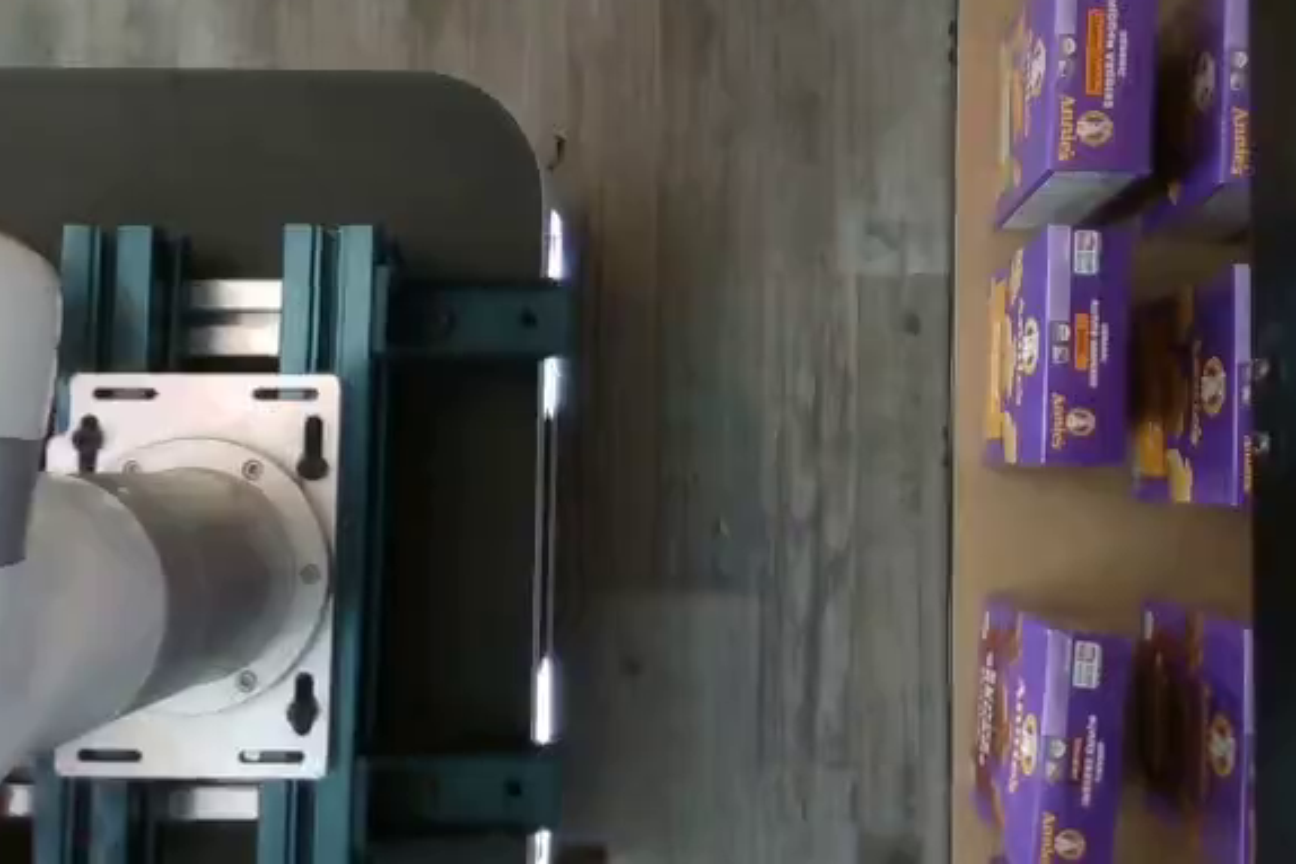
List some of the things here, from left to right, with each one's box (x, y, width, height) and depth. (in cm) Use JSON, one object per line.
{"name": "purple macaroni box", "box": [984, 226, 147, 241], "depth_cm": 77.4}
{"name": "purple macaroni box", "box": [998, 614, 135, 250], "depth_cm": 75.2}
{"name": "purple macaroni box", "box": [1131, 264, 122, 246], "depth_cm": 83.4}
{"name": "purple macaroni box", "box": [1136, 602, 119, 262], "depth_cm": 83.7}

